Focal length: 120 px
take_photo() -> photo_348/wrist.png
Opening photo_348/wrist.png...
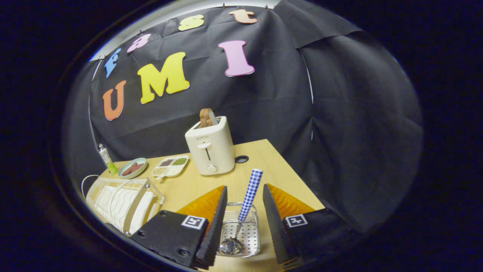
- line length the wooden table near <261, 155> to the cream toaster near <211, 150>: 19.9 centimeters.
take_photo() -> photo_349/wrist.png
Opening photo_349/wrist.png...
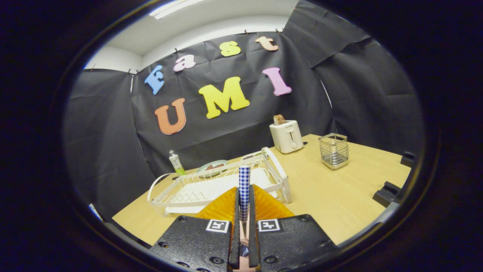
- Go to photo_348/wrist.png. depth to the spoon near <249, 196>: 11.8 centimeters.
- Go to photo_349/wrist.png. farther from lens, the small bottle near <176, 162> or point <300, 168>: The small bottle near <176, 162>.
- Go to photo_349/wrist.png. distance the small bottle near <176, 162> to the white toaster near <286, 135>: 64.5 centimeters.
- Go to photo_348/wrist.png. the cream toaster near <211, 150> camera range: 32.2 centimeters.
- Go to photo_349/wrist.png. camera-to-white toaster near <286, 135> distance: 56.9 centimeters.
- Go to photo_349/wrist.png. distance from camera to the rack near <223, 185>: 41.7 centimeters.
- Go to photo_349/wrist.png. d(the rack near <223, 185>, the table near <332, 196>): 36.5 centimeters.
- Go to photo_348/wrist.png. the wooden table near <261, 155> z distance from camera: 44.7 centimeters.
